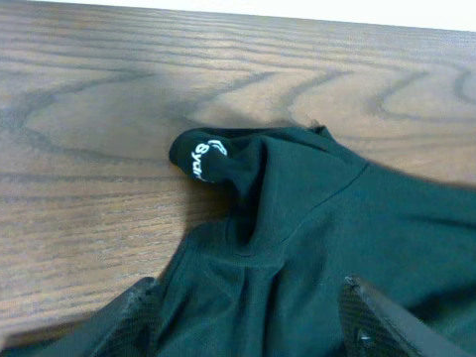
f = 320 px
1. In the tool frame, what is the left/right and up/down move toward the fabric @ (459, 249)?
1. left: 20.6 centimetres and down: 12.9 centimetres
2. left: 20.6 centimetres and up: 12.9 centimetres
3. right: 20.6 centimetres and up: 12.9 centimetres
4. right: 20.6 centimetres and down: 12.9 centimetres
4. right: 20.6 centimetres and down: 12.9 centimetres
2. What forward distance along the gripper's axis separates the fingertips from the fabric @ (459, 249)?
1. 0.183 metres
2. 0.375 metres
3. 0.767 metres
1. 0.183 metres
